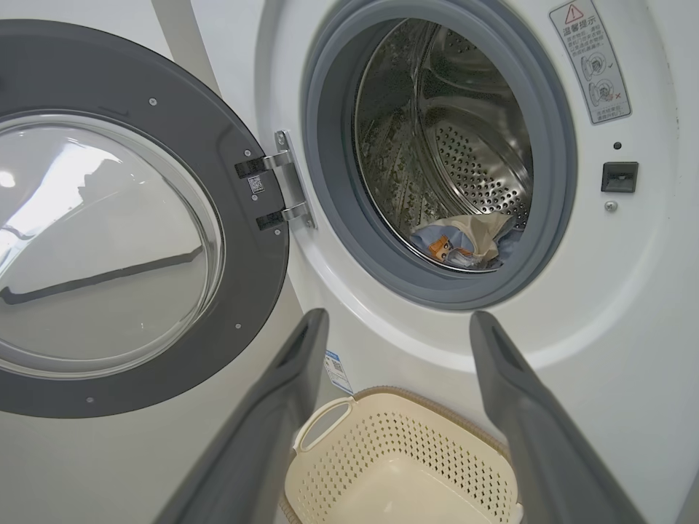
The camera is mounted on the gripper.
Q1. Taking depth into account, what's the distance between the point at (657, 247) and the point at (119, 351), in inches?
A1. Around 22.2 in, point to point.

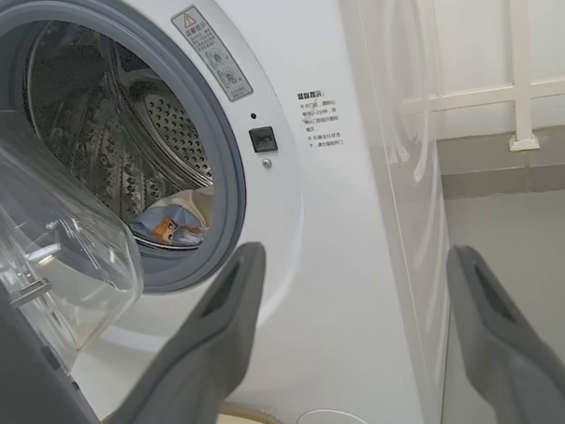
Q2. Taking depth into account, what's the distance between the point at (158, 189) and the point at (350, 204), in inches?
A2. Around 19.3 in, point to point.

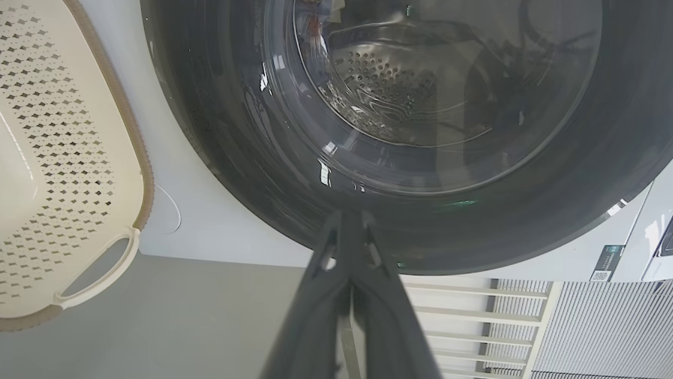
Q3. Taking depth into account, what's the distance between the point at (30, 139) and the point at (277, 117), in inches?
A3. Around 11.7 in, point to point.

